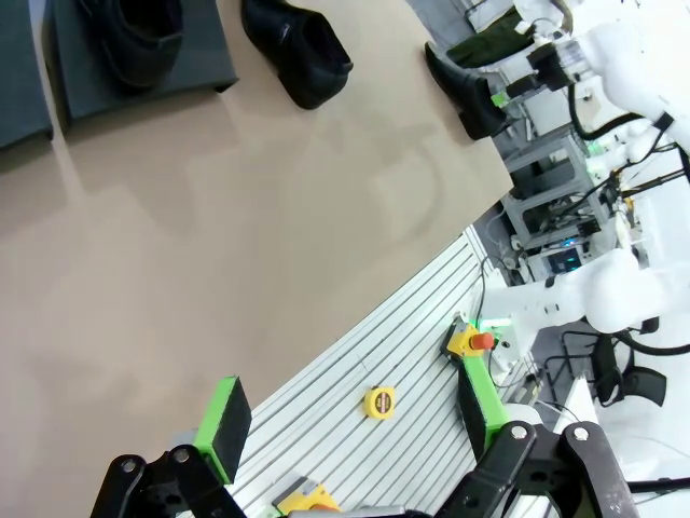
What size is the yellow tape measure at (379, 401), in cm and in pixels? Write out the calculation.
Real size ≈ 5.8 cm
Opposite edges: (379, 386), (379, 418)
Size in pixels = 418 - 386 = 32 px
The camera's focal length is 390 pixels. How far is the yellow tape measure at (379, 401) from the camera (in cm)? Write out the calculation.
Depth = focal length × real size / size in pixels = 390 × 5.8 / 32 = 70.7 cm
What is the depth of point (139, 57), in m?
0.289
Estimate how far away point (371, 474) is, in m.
0.662
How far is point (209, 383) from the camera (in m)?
0.402
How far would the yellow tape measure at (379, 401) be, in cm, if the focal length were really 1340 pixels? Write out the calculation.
Depth = focal length × real size / size in pixels = 1340 × 5.8 / 32 = 242.9 cm
